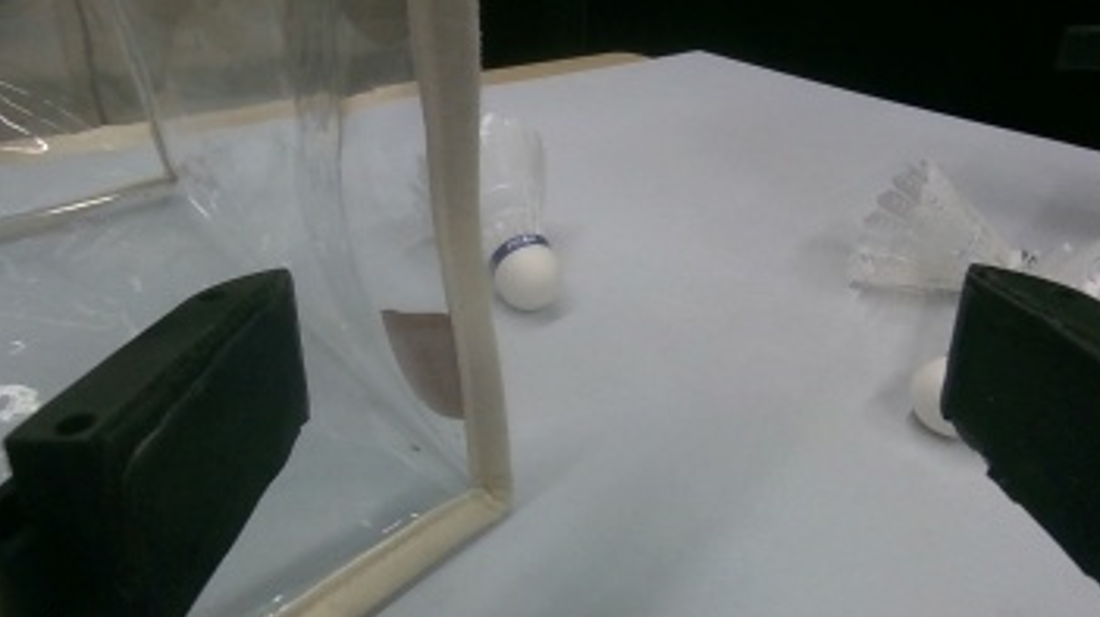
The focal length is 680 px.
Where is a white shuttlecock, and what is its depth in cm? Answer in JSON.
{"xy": [926, 236], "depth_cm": 28.5}
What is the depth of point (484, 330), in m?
0.162
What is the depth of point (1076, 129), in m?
0.711
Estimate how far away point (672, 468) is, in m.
0.202
